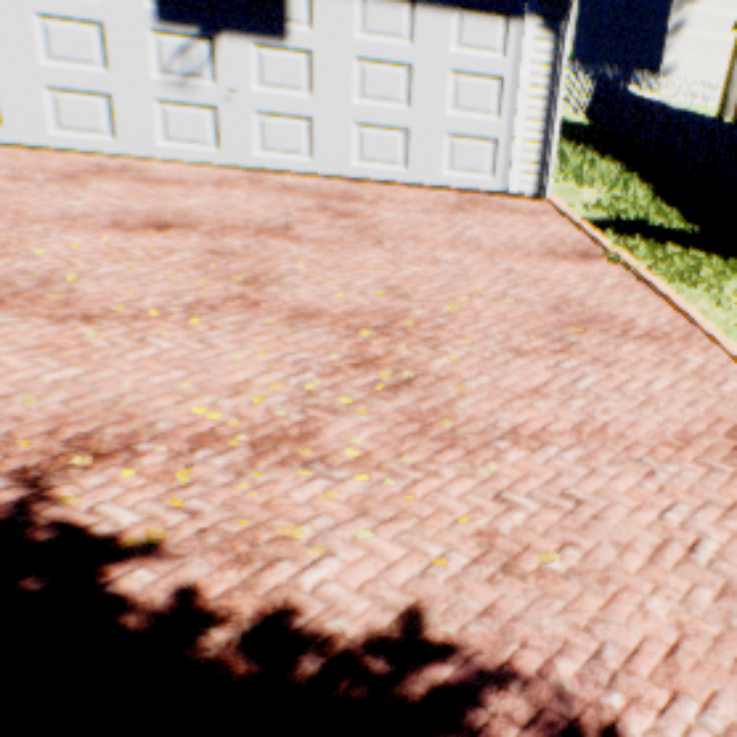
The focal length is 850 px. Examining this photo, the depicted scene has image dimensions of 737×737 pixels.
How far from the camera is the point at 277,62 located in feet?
47.0

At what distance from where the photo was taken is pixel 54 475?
19.2ft

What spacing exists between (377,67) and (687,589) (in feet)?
37.1

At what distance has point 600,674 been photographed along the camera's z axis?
13.9 ft

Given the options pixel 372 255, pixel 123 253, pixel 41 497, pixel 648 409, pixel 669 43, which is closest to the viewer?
pixel 41 497

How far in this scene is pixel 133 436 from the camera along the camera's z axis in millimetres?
6385

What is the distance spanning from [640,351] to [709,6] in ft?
154

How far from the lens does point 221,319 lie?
8507 millimetres

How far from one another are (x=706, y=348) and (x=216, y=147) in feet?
29.3

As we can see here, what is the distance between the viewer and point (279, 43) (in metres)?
14.2

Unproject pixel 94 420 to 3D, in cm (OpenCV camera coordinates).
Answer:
(-185, 42, 658)

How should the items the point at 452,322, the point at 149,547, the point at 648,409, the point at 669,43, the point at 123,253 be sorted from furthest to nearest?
1. the point at 669,43
2. the point at 123,253
3. the point at 452,322
4. the point at 648,409
5. the point at 149,547

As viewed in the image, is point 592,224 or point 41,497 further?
point 592,224

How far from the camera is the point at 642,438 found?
6678 mm

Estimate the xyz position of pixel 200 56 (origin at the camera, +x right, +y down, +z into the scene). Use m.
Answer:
(-2.26, -4.45, 14.30)

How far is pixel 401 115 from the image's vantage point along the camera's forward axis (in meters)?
14.6

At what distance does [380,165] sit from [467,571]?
10805 mm

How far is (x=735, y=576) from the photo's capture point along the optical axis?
16.4ft

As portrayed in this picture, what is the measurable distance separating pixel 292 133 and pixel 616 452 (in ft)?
31.9

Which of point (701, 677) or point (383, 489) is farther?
point (383, 489)

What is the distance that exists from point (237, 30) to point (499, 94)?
4006 mm

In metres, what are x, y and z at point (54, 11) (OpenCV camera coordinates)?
(-4.12, -4.81, 14.09)

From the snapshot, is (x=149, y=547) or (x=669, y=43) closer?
(x=149, y=547)
